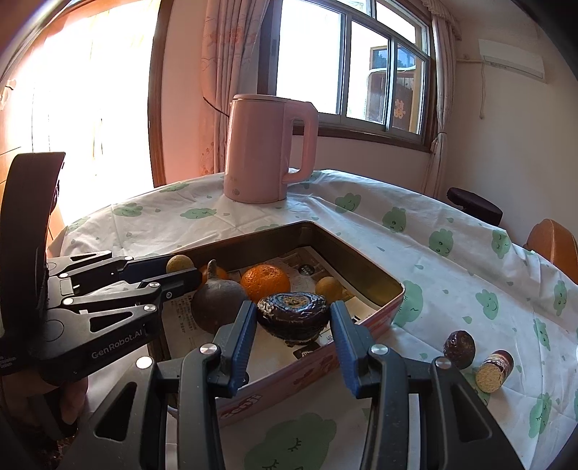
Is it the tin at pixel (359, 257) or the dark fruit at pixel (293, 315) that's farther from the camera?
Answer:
The tin is deeper.
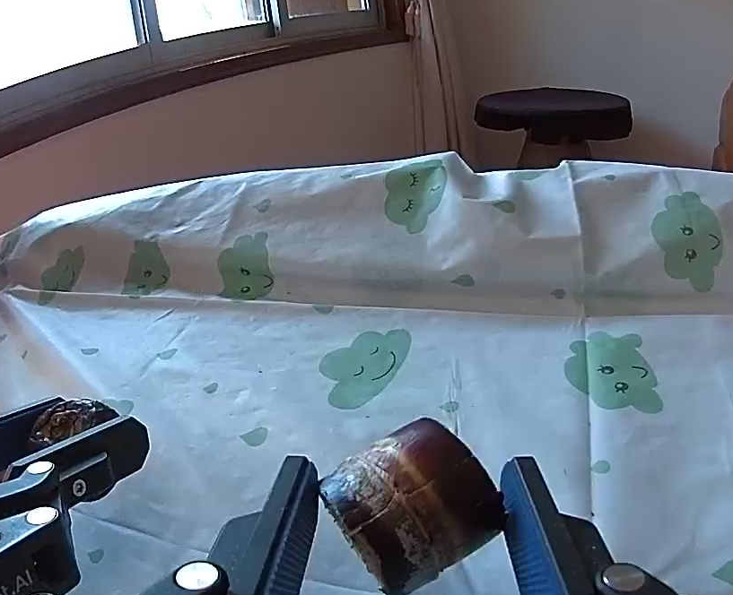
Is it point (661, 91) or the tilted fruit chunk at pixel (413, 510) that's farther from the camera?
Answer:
Point (661, 91) is deeper.
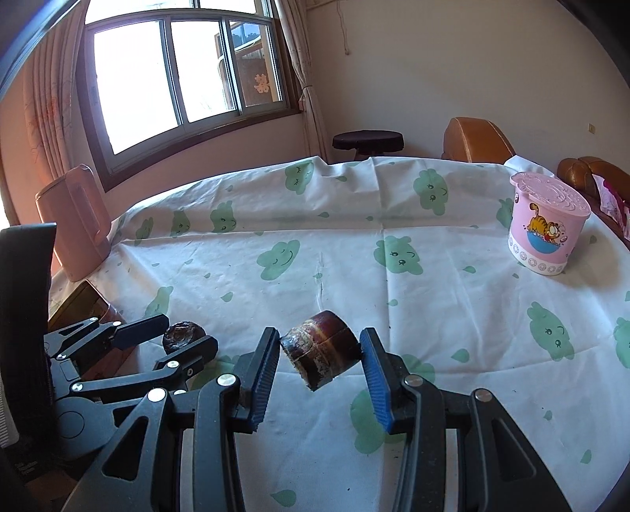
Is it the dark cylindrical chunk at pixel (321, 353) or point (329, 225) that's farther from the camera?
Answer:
Point (329, 225) is deeper.
